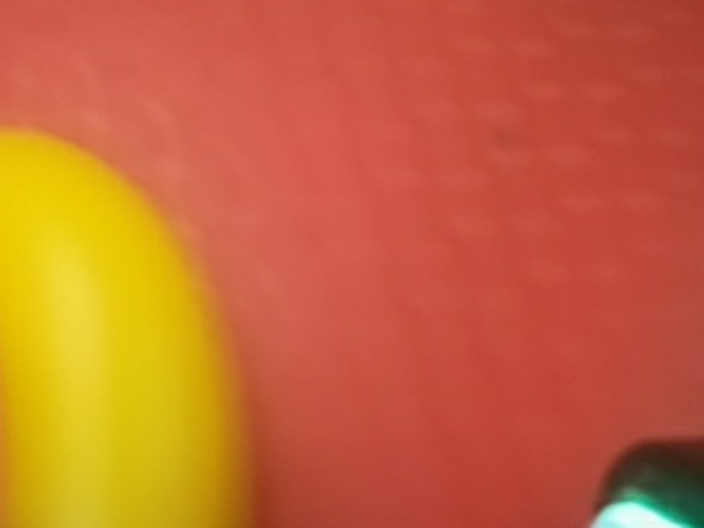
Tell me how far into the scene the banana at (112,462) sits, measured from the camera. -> 8.3 cm
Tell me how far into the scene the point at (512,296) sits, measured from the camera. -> 11.2 cm
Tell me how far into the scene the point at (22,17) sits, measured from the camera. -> 11.1 cm
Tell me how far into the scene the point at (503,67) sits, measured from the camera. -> 12.0 cm
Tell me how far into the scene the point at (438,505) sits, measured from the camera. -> 10.4 cm
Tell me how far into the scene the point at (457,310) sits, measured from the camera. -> 11.0 cm
